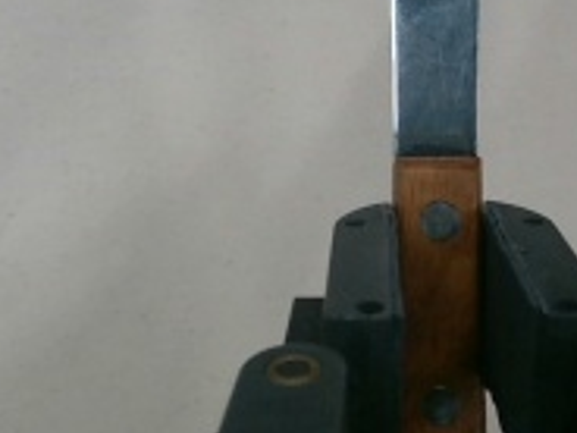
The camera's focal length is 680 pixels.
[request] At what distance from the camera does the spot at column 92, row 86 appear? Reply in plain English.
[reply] Relative to the camera, the spot at column 92, row 86 sits at a depth of 171 mm.
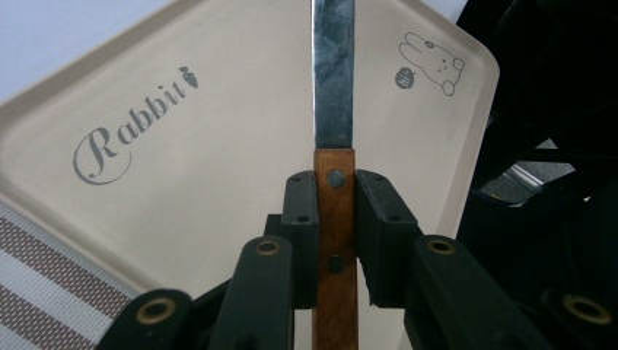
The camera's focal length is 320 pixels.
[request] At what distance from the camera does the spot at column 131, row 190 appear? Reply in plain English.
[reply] Relative to the camera, the spot at column 131, row 190 sits at a depth of 180 mm.
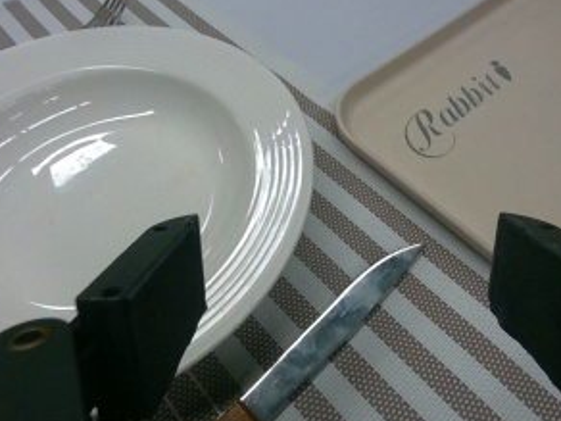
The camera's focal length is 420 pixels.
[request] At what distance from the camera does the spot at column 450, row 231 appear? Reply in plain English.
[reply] Relative to the camera, the spot at column 450, row 231 sits at a depth of 204 mm.
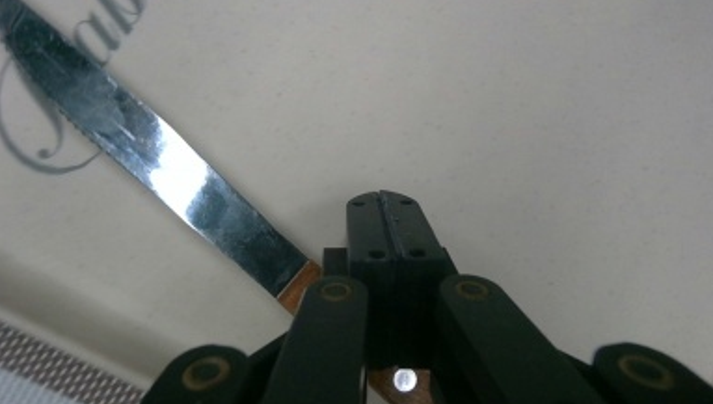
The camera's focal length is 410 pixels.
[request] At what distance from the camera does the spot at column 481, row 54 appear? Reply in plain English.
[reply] Relative to the camera, the spot at column 481, row 54 sits at a depth of 127 mm.
